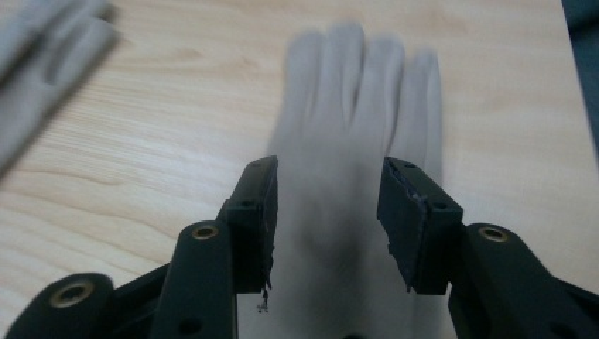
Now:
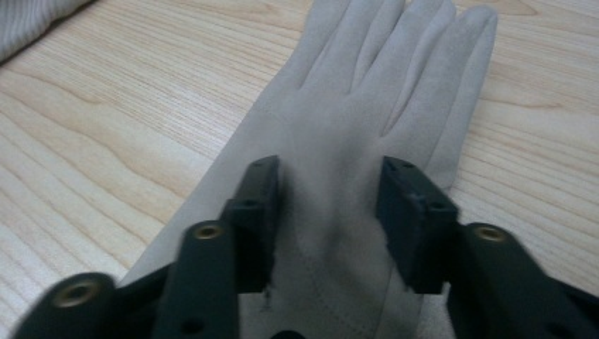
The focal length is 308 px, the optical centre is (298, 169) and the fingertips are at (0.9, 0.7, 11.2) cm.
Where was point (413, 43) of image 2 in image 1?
[381, 81]
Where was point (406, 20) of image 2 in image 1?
[371, 64]
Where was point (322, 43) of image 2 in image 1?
[307, 90]
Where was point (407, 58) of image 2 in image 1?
[382, 94]
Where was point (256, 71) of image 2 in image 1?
[255, 125]
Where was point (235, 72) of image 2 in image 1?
[237, 130]
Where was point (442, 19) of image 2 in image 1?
[397, 59]
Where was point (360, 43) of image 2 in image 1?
[338, 85]
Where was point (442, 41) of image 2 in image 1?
[406, 80]
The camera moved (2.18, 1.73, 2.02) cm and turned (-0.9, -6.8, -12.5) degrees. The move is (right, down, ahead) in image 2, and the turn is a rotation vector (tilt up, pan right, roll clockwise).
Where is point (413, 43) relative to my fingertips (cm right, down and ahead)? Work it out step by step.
Same point in image 1: (381, 81)
Lens distortion: small
Without the rotation = (381, 81) rotated by (0.9, 6.8, 12.5) degrees = (441, 97)
Shift in y = 97 - 43 = 54 px
Pixels from centre = 97 - 169 = -72 px
Depth = (focal length · move down - pixels from centre · move ahead) / shift = (308 · 1.73 - (-72) · 2.02) / 54 = (532.84 - (-145.44)) / 54 = 678.28 / 54 = 12.6 cm
Right of the camera = (x - centre x) · depth / focal length = (413 - 298) · 12.6 / 308 = 4.7 cm
Down from the camera = (y - centre y) · depth / focal length = (43 - 169) · 12.6 / 308 = -5.2 cm
Offset = (right, down, depth) - fingertips = (4.7, -5.2, 12.6) - (0.9, 0.7, 11.2) = (3.8, -5.9, 1.4) cm
If I closed now, would that point be between the fingertips? no
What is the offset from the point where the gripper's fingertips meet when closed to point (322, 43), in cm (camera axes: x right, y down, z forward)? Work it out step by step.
Same point in image 1: (307, 90)
Lens distortion: small
Without the rotation = (307, 90) rotated by (0.9, 6.8, 12.5) degrees = (362, 92)
Shift in y = 92 - 43 = 49 px
Pixels from centre = 92 - 169 = -77 px
Depth = (focal length · move down - pixels from centre · move ahead) / shift = (308 · 1.73 - (-77) · 2.02) / 49 = (532.84 - (-155.54)) / 49 = 688.38 / 49 = 14.0 cm
Right of the camera = (x - centre x) · depth / focal length = (322 - 298) · 14.0 / 308 = 1.1 cm
Down from the camera = (y - centre y) · depth / focal length = (43 - 169) · 14.0 / 308 = -5.7 cm
Offset = (right, down, depth) - fingertips = (1.1, -5.7, 14.0) - (0.9, 0.7, 11.2) = (0.2, -6.4, 2.8) cm
If I closed now, would that point be between the fingertips? no
